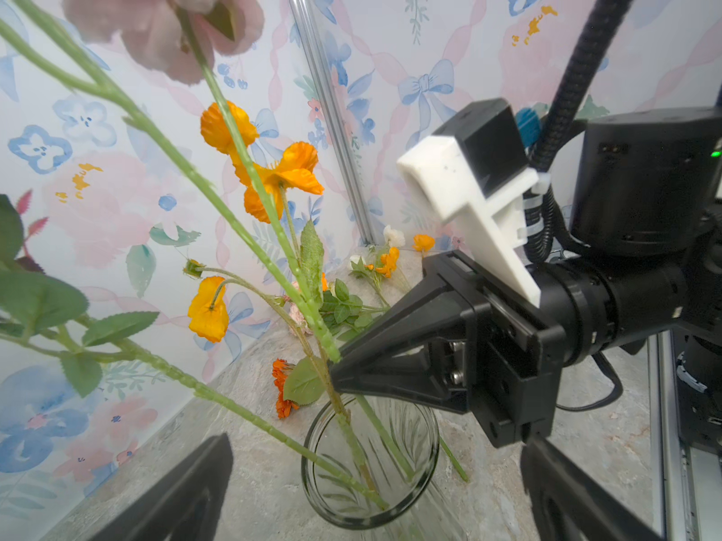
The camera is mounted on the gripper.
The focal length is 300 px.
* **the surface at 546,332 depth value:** 0.12 meters
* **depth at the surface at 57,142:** 0.48 meters
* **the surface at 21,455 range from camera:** 0.48 meters
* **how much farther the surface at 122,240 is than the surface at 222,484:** 0.46 meters
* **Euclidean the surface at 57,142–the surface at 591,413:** 0.83 meters
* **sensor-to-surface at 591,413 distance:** 0.37 meters
